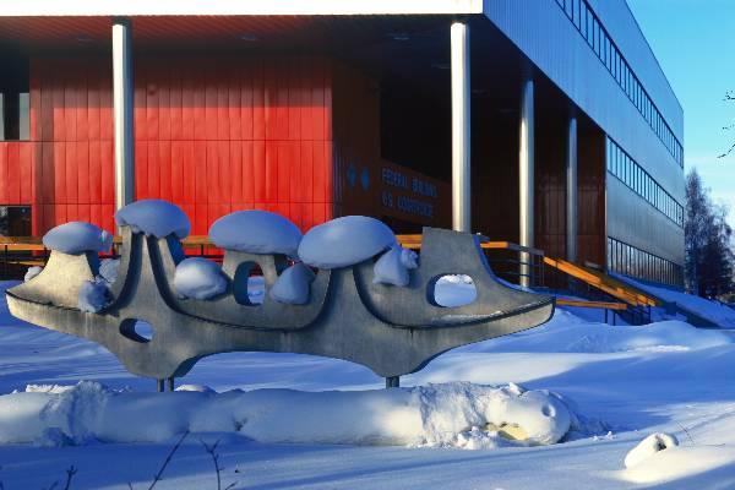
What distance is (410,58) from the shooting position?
30.0m

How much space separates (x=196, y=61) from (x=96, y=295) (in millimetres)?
19817

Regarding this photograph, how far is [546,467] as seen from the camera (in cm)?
673

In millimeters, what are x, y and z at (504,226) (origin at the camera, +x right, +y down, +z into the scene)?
(5445, -757, 44031)

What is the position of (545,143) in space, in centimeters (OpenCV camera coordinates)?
(692, -392, 4288)

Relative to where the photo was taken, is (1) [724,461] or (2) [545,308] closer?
(1) [724,461]

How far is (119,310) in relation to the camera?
33.2 feet

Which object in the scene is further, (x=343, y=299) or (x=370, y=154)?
(x=370, y=154)

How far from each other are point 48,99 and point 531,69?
13.1 m

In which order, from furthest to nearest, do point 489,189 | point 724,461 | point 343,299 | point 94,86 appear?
point 489,189 → point 94,86 → point 343,299 → point 724,461

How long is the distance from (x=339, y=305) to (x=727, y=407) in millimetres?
3836

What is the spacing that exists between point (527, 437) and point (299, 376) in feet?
20.0

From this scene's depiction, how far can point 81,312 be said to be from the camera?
10.2 meters

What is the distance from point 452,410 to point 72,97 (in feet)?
76.0

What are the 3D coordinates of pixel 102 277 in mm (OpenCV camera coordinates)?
(-2512, 307, 10461)

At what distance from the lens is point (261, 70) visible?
95.7 ft

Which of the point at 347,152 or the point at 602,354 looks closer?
the point at 602,354

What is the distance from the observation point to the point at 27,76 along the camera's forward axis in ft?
101

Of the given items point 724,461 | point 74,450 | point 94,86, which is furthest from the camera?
point 94,86

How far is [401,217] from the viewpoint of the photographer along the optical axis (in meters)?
36.4

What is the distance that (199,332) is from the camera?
9.89 m

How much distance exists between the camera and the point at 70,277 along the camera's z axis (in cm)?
1034

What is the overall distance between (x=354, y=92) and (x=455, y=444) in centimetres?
2375
